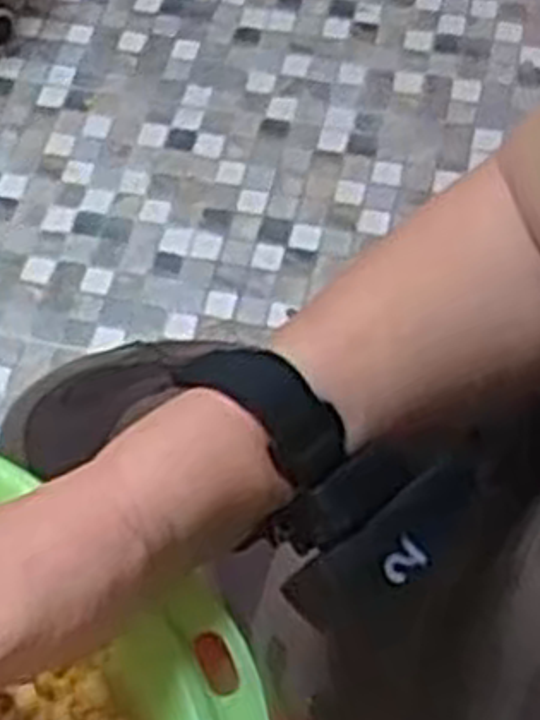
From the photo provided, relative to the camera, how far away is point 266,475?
40.7 centimetres

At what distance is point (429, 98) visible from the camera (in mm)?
1240

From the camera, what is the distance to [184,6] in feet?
4.346

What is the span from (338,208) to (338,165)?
49mm

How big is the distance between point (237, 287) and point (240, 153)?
0.505 feet

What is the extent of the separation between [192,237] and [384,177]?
0.191 meters

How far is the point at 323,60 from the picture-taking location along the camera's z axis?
1276mm

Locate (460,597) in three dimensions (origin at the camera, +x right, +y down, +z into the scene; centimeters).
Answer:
(7.6, 9.5, 52.1)

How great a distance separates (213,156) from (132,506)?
0.886 m

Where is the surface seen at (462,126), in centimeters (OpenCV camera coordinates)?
(18.5, -22.6, 122.0)

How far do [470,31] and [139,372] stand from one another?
742 mm

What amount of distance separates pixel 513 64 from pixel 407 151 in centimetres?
14.9

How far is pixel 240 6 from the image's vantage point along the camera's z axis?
4.322ft

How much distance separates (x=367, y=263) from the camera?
45.1cm

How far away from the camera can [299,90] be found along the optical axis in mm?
1260

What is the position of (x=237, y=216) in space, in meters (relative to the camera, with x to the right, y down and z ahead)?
(-0.031, -0.135, 1.193)

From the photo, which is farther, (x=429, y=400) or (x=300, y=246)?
(x=300, y=246)

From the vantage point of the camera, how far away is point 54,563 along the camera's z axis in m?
0.361

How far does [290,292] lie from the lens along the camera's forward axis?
115.3cm

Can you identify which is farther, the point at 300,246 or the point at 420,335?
the point at 300,246
